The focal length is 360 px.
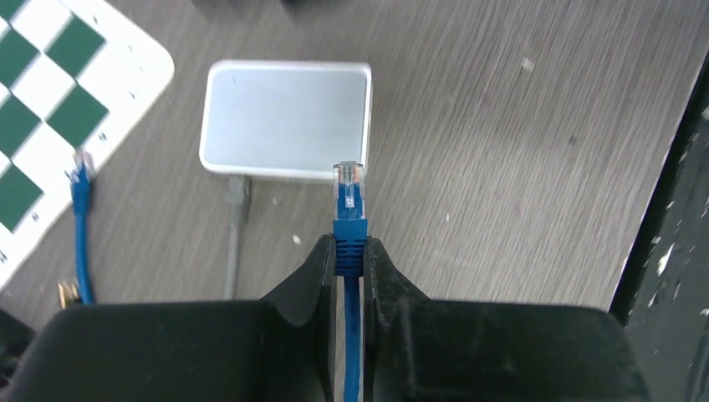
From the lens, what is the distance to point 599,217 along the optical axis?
8.54 inches

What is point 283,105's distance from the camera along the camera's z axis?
0.22 metres

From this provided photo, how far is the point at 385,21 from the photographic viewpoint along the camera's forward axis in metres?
0.24

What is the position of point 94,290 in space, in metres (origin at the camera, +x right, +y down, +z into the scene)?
(-0.177, 0.060, 0.244)

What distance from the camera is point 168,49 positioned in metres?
0.26

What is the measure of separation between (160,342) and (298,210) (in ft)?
0.67

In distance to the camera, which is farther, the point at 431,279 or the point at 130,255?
the point at 130,255

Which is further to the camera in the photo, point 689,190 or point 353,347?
point 689,190

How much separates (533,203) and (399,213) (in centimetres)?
8.2

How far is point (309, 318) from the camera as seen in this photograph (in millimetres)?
66

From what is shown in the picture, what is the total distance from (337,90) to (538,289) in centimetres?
17.0

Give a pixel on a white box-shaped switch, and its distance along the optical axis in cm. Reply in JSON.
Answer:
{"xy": [285, 119], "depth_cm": 21.9}

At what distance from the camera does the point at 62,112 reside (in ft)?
0.85

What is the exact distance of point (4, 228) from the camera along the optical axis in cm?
25.4

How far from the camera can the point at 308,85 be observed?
22.0 centimetres

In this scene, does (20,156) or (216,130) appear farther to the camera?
(20,156)

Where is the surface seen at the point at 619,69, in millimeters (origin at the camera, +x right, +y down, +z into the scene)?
(166, -83, 224)

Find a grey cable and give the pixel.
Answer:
(237, 220)

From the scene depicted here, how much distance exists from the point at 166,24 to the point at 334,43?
0.408 ft
